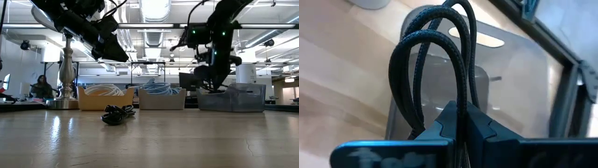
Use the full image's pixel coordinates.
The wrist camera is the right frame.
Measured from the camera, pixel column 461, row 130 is 0.089 m away.
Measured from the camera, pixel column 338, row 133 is 0.148 m away.
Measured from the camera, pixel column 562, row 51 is 0.262 m away.
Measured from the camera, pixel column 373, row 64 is 0.165 m away.
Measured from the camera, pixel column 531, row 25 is 0.238 m away.
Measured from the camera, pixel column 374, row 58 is 0.166 m away.
